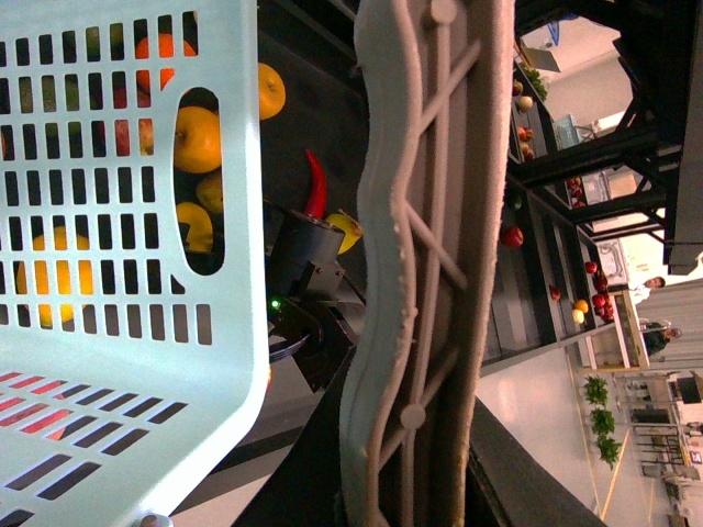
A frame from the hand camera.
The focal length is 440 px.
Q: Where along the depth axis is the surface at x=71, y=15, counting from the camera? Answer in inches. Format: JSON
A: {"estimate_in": 9.4}
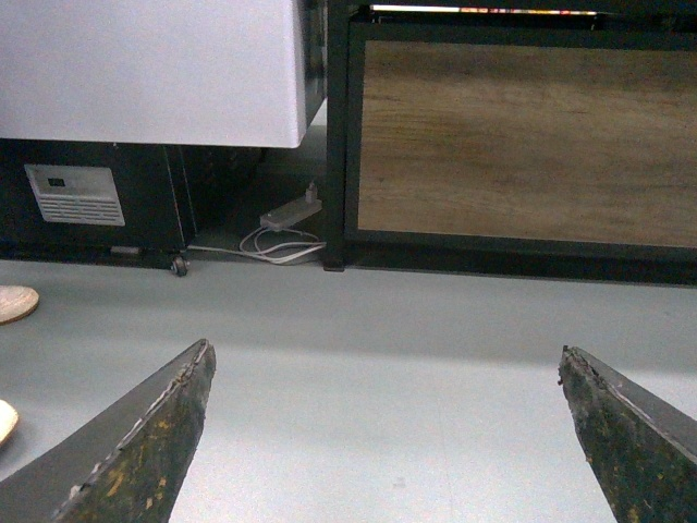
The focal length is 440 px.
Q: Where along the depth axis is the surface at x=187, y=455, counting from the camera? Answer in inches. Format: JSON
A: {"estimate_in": 3.4}
